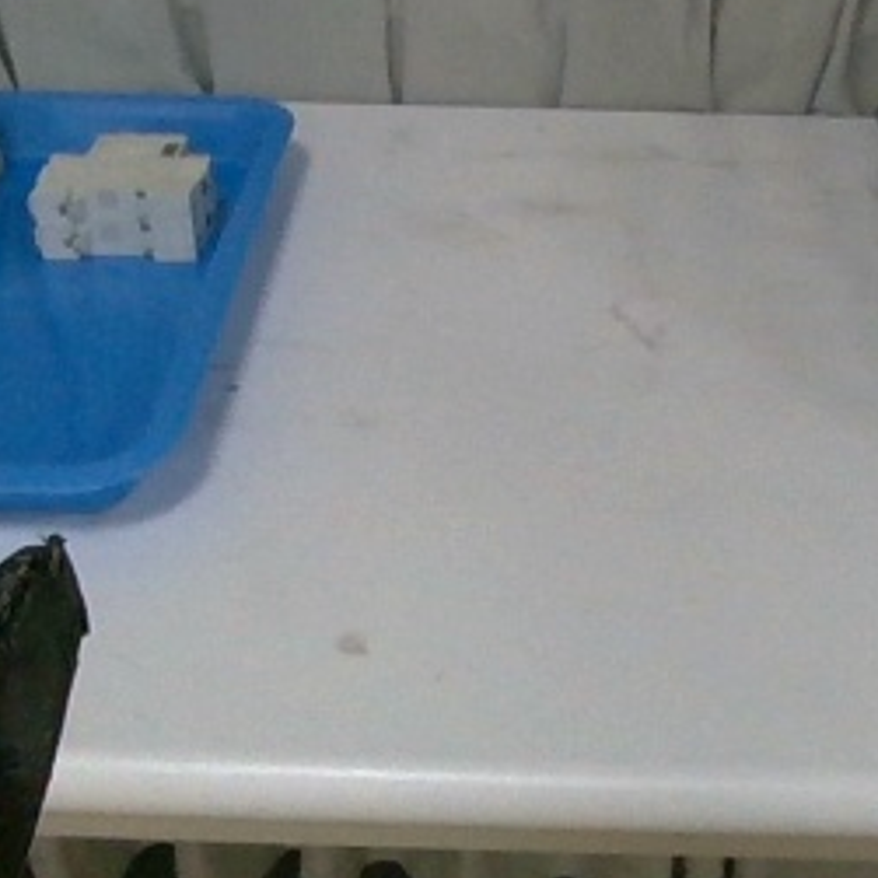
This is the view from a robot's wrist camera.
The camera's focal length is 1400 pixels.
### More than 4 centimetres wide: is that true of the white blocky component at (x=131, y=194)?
Yes.

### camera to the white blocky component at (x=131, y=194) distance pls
63.6 centimetres.

